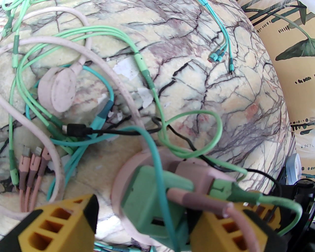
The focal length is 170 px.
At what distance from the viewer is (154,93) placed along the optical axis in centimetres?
17.4

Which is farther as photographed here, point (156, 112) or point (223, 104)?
point (223, 104)

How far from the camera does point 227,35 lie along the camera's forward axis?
10.41 inches

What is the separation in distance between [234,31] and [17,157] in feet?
1.463

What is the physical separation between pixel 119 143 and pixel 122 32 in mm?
123

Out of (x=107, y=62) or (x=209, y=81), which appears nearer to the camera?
(x=107, y=62)

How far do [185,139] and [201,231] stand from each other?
124mm

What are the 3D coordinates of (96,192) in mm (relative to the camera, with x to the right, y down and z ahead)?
(-43, 65, 137)

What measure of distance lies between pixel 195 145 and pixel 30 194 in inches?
7.37

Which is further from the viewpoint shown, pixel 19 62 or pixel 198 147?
pixel 198 147

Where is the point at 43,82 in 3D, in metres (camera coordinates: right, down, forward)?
(-0.073, -0.028, 0.102)

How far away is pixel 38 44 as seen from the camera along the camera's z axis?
121 millimetres

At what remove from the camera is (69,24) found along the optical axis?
5.80 inches

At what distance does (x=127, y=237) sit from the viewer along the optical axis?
0.139 m

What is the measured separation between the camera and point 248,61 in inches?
11.35

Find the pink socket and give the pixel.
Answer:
(120, 179)

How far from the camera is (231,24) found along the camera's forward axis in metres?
0.294

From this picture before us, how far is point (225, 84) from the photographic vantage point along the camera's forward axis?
23.1cm
